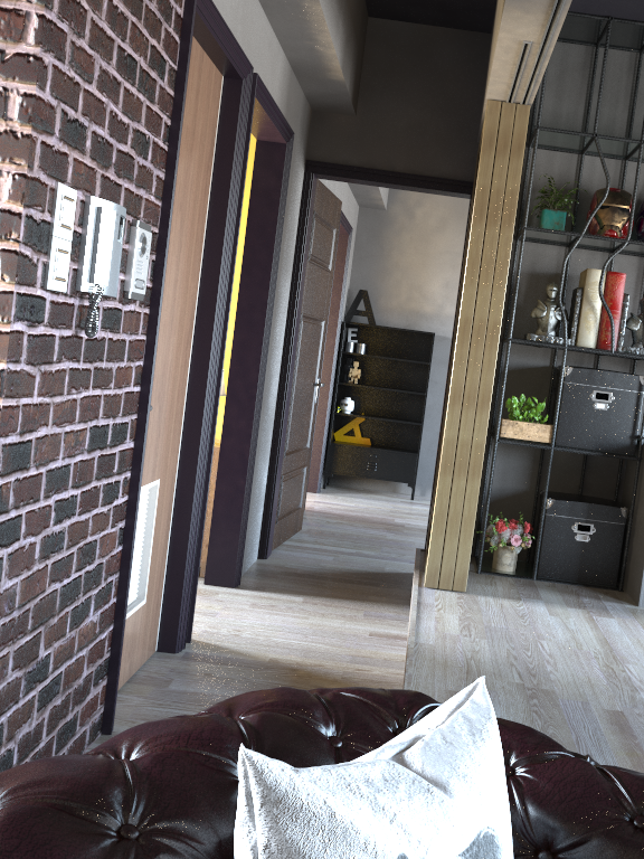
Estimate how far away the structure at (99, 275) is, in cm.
274.0
